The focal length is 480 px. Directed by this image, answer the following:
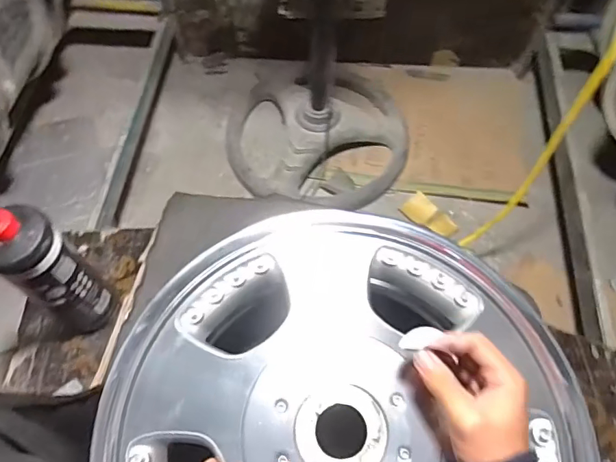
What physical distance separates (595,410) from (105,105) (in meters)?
1.161

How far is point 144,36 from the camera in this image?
1.221 m

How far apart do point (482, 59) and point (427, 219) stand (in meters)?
0.532

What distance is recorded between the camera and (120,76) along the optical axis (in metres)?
1.246

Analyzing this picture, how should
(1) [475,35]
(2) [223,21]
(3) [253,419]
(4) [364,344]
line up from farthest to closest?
1. (1) [475,35]
2. (2) [223,21]
3. (4) [364,344]
4. (3) [253,419]

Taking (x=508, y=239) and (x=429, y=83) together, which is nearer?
(x=508, y=239)

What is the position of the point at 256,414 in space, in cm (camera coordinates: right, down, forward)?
(-4.9, 17.5, 45.7)

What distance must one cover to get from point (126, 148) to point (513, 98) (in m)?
0.963

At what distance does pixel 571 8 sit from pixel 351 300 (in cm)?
96.8

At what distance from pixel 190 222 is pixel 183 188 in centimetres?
31.6

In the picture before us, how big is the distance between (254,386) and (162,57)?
2.902 feet

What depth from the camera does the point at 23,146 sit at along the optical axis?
109.9 cm

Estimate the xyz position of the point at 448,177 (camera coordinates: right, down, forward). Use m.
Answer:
(0.317, -0.120, 1.086)

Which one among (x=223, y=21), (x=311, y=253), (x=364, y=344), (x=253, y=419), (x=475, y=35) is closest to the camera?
(x=253, y=419)

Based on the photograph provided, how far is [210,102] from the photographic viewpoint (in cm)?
116.9

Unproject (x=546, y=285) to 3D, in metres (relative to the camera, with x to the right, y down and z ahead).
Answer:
(0.467, 0.107, 0.945)

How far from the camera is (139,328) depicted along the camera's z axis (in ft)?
1.645

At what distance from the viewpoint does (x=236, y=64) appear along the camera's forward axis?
4.152ft

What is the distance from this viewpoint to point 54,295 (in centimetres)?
58.8

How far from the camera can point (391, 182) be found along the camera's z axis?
1.054 m

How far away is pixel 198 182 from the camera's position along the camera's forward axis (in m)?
1.062

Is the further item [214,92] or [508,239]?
[214,92]

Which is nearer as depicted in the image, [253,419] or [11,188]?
[253,419]
